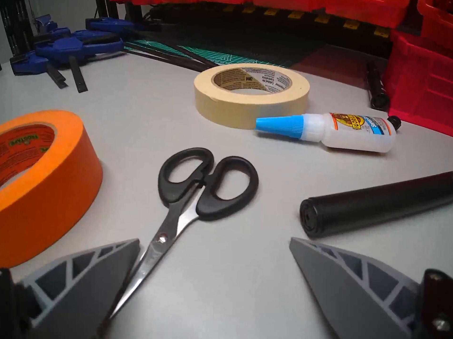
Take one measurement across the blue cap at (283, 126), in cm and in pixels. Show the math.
True span: about 3.7 cm
Endpoints: (255, 126), (303, 126)
Span in the image = 303 - 255 = 48 px
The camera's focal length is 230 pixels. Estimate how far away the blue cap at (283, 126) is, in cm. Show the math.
Depth = focal length * true span / span in the image = 230 * 3.7 / 48 = 17.7 cm
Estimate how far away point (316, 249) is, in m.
0.093
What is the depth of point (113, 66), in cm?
36.3
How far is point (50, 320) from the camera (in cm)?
5.4
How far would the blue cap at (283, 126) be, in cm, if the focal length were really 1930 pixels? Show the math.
Depth = focal length * true span / span in the image = 1930 * 3.7 / 48 = 148.8 cm
